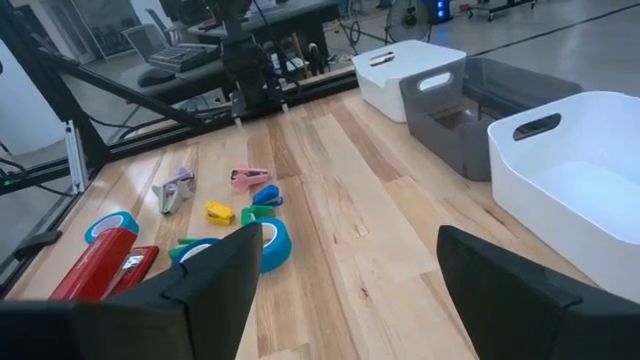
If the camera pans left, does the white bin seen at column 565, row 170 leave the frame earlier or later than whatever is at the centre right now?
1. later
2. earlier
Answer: 2
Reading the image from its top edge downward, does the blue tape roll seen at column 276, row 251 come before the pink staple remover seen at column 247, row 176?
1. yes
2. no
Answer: 2
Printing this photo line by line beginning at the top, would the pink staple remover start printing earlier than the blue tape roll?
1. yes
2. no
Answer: 1
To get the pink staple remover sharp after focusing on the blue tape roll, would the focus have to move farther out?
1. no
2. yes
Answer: 2
